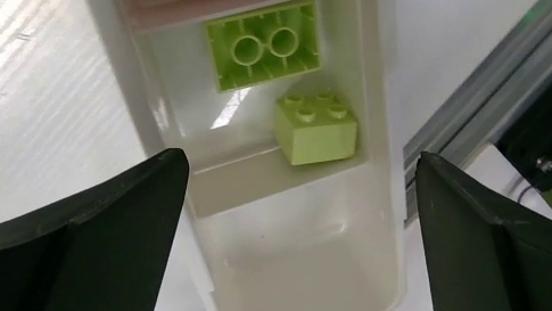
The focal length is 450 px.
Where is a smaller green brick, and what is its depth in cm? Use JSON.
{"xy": [315, 127], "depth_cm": 20.4}
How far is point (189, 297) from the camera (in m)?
0.267
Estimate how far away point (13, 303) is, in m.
0.067
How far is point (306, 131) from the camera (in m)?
0.204
